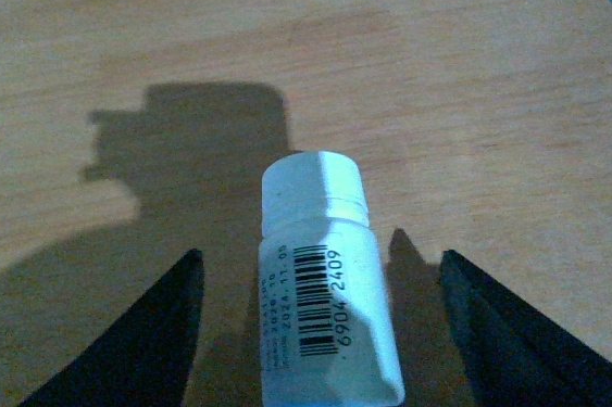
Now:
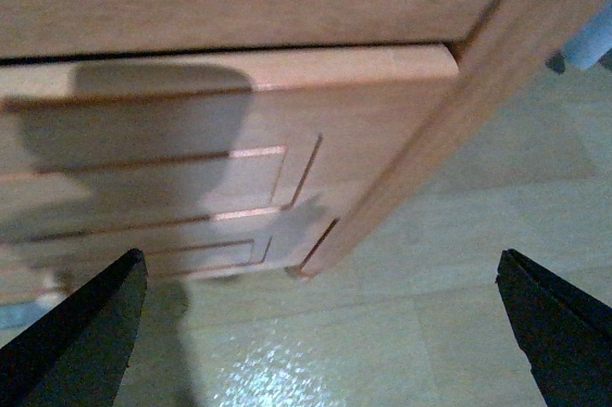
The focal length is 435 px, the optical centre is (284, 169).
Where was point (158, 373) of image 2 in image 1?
out of view
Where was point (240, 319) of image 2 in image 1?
out of view
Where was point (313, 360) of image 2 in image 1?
out of view
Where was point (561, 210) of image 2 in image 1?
out of view
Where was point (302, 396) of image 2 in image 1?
out of view
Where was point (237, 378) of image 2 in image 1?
out of view
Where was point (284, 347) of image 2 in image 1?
out of view
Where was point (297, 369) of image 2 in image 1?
out of view
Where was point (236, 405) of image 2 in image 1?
out of view
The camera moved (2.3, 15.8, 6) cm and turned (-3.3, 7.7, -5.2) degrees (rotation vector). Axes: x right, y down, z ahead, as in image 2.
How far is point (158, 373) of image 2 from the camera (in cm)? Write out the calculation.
Match in image 1: out of view, so can't triangulate
Depth by eye ~ 44.7 cm
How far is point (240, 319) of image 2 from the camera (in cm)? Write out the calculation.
Match in image 1: out of view, so can't triangulate
Depth by eye ~ 48.3 cm
